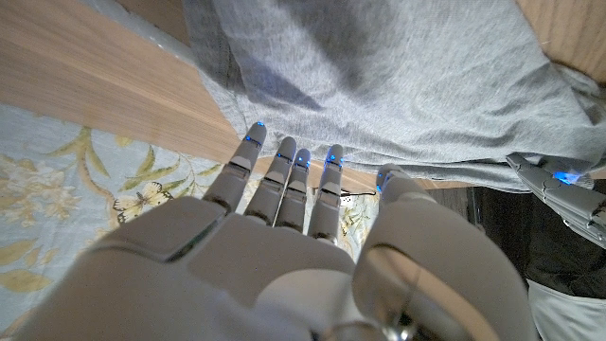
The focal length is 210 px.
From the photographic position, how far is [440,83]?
16.0 centimetres

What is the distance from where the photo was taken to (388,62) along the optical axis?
0.14 meters

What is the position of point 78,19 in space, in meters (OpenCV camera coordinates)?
(-0.147, -0.094, 0.136)

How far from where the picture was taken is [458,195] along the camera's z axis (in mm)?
1534

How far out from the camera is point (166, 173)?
378mm

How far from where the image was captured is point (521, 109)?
0.587ft

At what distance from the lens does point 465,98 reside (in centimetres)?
17.1

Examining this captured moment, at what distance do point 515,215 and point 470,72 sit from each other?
171.7 cm

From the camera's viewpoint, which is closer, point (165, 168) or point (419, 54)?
point (419, 54)

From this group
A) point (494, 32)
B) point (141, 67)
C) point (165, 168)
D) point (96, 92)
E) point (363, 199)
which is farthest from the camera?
point (363, 199)

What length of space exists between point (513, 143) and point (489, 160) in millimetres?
65

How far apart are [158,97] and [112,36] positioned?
75mm

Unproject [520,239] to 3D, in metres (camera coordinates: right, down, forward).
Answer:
(1.249, 0.331, 1.230)

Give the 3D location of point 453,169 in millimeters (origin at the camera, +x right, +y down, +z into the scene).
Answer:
(213, -12, 306)

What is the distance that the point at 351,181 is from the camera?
571 millimetres

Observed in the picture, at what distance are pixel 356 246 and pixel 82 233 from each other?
31.83 inches

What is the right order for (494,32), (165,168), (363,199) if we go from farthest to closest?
(363,199) > (165,168) > (494,32)

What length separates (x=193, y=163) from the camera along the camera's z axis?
1.364 feet

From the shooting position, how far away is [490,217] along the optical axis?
1.43 metres

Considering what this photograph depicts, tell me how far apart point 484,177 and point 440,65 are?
0.808ft

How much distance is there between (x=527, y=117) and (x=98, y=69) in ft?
1.28

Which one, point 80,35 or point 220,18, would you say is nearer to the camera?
point 220,18

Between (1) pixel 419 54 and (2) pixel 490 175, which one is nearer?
(1) pixel 419 54
